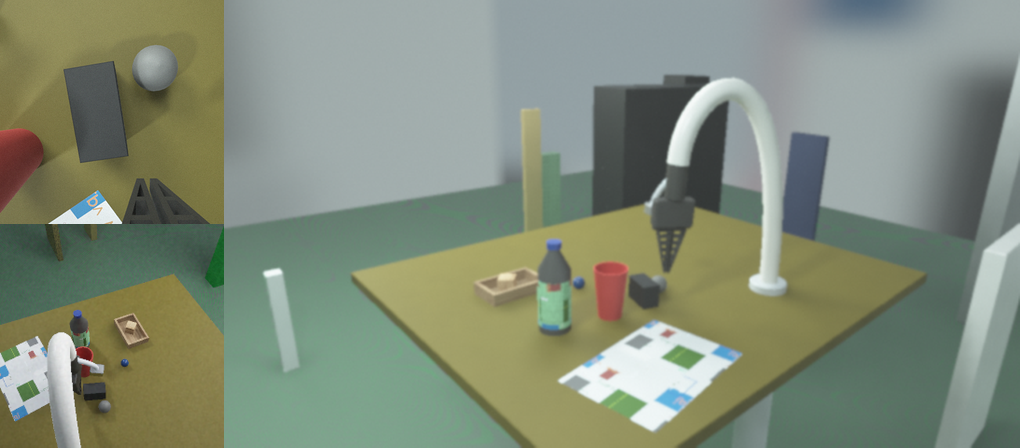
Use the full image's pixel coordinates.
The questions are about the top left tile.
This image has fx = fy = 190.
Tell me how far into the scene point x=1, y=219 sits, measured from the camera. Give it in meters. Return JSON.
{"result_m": 0.225}
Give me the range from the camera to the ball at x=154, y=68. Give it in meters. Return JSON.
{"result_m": 0.160}
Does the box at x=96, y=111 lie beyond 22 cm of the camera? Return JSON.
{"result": false}
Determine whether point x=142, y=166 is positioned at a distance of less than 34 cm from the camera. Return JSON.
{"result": true}
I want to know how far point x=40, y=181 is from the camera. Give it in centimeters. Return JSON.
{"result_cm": 21.9}
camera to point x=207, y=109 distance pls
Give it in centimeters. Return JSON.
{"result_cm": 20.2}
